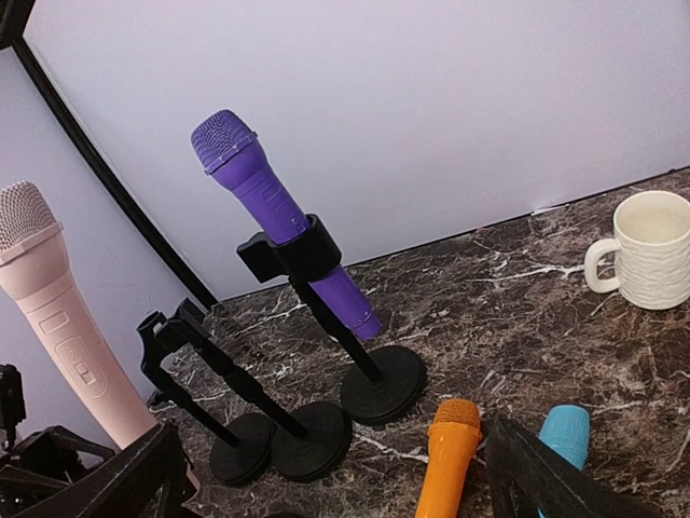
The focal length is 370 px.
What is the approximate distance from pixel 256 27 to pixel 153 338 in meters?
0.48

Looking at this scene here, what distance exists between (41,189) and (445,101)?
86.5cm

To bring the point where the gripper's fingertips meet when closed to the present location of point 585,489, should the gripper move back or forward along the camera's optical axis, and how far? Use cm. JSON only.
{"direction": "back", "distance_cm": 4.1}

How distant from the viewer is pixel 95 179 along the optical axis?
78.9 cm

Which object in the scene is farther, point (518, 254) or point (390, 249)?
point (390, 249)

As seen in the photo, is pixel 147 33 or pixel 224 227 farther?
pixel 224 227

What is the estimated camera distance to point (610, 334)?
29.6 cm

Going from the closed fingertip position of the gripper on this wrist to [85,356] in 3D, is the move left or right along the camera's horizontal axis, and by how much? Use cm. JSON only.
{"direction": "left", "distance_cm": 13.3}

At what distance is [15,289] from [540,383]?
0.41 metres

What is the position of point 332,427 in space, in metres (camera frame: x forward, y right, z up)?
(0.393, -0.003, -0.192)

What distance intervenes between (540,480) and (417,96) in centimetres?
53.0

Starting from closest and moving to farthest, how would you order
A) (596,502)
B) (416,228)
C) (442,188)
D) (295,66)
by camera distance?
1. (596,502)
2. (295,66)
3. (442,188)
4. (416,228)

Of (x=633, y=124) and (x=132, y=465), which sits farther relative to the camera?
(x=633, y=124)

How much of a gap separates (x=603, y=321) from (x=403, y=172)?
0.38m

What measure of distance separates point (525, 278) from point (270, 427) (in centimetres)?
38.2

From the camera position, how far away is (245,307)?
0.82 m

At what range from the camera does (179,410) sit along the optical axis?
0.62 metres

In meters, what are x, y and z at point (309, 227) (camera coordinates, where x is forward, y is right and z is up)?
(0.286, -0.019, 0.025)

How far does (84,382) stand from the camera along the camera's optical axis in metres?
0.16

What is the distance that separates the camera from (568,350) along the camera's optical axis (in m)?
0.32

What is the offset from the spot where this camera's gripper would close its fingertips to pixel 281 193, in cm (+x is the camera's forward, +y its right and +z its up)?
(18.3, -4.1, 10.2)

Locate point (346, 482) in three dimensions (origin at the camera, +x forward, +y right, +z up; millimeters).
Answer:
(340, 12, -234)

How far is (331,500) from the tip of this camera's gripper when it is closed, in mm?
308

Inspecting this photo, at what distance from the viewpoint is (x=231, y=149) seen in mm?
246

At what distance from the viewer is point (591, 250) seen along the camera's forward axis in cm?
30.7

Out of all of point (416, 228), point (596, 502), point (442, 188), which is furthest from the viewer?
point (416, 228)

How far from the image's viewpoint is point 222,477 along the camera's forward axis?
0.41 meters
